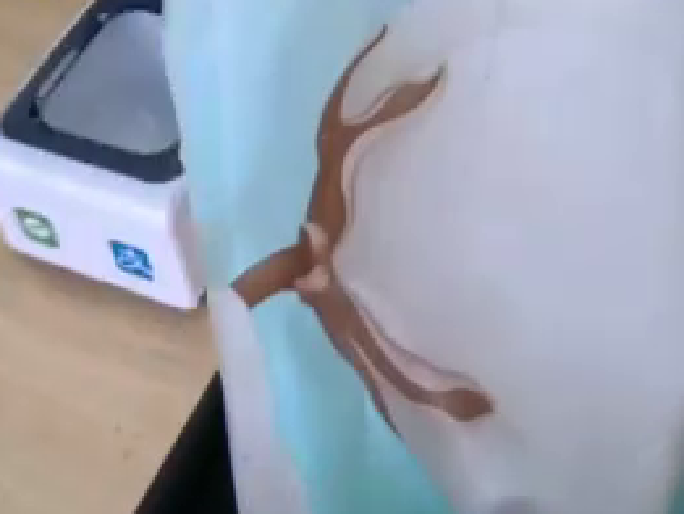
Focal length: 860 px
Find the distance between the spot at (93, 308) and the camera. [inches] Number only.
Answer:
14.1
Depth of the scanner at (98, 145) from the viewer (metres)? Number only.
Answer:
0.328
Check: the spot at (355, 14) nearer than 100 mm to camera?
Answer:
Yep
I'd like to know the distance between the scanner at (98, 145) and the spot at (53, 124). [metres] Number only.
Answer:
0.025
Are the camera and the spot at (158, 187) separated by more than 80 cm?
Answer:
Nope
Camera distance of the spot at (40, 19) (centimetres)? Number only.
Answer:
50.1
